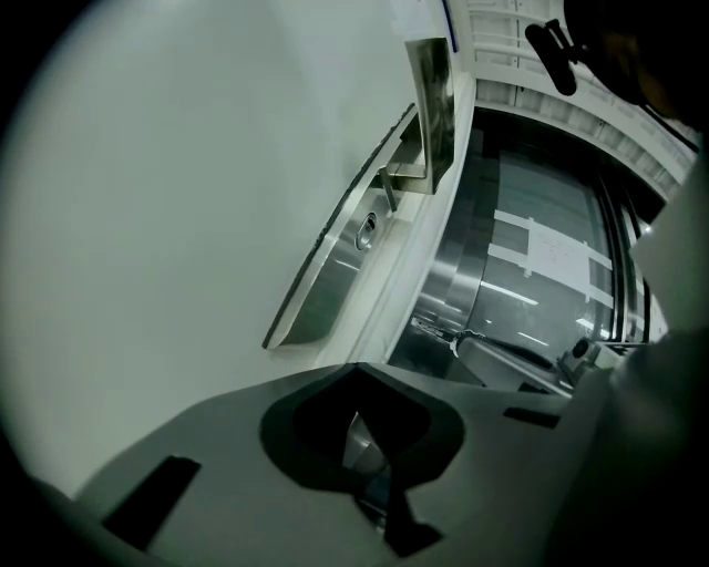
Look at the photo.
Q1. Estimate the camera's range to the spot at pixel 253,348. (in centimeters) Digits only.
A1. 10.2

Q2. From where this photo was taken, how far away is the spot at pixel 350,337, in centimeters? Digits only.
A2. 18.7

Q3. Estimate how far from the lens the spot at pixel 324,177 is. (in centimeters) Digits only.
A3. 10.6

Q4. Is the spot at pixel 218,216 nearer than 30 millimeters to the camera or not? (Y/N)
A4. N

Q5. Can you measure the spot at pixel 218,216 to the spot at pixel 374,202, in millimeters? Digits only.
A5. 130

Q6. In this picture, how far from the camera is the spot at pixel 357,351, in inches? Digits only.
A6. 7.5

